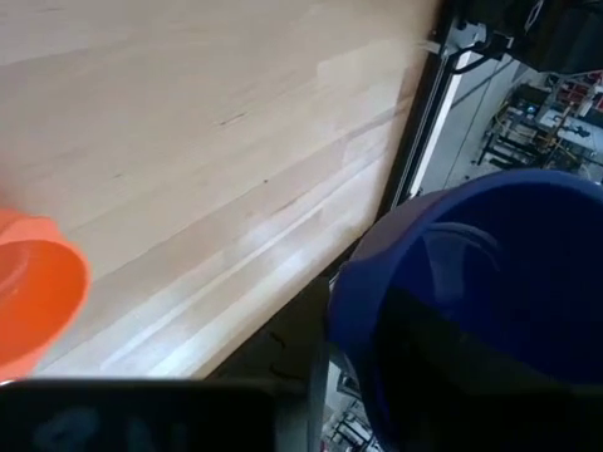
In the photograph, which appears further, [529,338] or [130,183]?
[130,183]

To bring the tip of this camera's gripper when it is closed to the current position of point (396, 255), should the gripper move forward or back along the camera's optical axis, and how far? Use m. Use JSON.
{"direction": "back", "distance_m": 0.029}

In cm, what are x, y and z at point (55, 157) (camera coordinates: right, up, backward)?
(-11.1, 3.1, -18.2)

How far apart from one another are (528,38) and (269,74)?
1.043 feet

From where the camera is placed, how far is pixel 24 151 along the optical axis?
0.169 meters

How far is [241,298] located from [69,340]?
0.643ft

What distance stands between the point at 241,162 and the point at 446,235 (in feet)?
0.697

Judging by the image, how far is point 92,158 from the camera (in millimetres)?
200

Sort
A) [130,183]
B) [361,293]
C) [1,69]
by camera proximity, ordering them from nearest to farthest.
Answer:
[361,293], [1,69], [130,183]

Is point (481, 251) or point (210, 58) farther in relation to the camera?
point (210, 58)

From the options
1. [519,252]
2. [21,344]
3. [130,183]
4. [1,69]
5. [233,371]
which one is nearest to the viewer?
[233,371]

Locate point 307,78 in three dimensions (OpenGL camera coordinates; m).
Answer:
(0.005, 0.117, -0.318)

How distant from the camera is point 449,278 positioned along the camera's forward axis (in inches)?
4.84

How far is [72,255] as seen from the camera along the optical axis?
18.0 centimetres

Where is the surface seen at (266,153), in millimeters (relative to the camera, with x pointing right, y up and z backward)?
(-28, 59, -327)

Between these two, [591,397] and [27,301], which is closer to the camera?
[591,397]

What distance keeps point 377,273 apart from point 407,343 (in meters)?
0.014

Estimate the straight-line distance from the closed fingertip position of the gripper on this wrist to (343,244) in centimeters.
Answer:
50.1

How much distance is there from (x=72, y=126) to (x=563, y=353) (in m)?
0.206

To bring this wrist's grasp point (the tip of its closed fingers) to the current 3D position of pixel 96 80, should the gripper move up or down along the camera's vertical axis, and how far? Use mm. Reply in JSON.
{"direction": "up", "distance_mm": 83}

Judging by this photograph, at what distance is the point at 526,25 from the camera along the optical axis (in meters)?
0.419

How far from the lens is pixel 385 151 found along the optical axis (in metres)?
0.544

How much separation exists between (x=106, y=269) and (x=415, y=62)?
0.405m

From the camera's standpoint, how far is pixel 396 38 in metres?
0.405

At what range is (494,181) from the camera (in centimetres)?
8.2

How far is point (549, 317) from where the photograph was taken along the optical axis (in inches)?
4.33

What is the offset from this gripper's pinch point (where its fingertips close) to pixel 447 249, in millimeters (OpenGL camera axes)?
(32, 10, -12)
